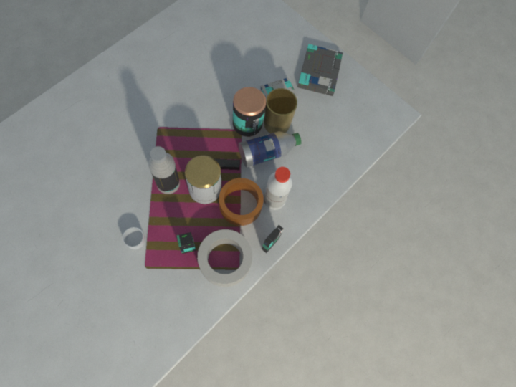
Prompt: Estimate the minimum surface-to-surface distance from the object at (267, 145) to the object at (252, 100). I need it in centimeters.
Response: 2cm

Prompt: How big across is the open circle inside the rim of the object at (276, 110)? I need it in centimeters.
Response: 7cm

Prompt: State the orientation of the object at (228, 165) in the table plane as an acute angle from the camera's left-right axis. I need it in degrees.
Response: 1°

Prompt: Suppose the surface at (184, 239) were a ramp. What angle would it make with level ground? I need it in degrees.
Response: 0°

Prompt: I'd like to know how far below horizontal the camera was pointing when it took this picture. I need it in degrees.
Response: 70°

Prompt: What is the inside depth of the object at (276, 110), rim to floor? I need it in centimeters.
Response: 10cm

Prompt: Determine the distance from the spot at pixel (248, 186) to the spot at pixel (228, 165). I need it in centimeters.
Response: 8cm

